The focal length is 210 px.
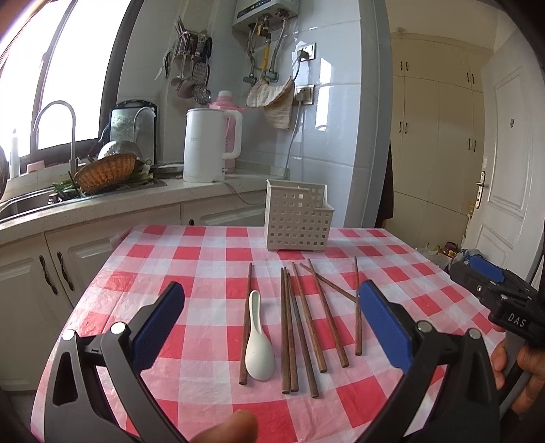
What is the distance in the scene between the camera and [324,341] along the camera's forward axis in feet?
0.789

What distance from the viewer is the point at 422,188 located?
1.849 meters

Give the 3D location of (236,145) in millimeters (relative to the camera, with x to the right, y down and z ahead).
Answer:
(-117, -261, 660)

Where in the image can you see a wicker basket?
(106, 172)

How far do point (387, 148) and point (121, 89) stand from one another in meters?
1.280

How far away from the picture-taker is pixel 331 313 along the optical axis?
290mm

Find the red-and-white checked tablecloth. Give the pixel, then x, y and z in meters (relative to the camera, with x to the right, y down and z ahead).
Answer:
(204, 259), at (-0.135, 0.071, 0.409)

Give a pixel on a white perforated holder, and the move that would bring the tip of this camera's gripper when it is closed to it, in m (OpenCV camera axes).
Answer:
(296, 220), offset (0.054, -0.043, 0.320)

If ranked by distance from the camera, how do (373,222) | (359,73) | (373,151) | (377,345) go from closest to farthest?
1. (377,345)
2. (359,73)
3. (373,151)
4. (373,222)

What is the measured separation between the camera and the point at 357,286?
0.364 m

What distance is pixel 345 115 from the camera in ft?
2.060

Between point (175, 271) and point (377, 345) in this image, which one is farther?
point (175, 271)

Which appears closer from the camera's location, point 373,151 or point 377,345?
point 377,345

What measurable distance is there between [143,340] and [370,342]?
28.2cm

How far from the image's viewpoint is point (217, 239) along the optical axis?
496 millimetres

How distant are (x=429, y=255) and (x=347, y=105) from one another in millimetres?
1486

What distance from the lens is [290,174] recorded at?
2.818 feet

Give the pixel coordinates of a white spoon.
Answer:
(259, 348)

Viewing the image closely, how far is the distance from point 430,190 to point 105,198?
8.417 feet

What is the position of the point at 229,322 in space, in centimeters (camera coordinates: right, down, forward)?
(-5.8, 13.4, 26.3)

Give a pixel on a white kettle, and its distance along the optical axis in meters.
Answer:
(204, 147), 0.619 meters

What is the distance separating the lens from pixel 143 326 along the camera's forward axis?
68mm
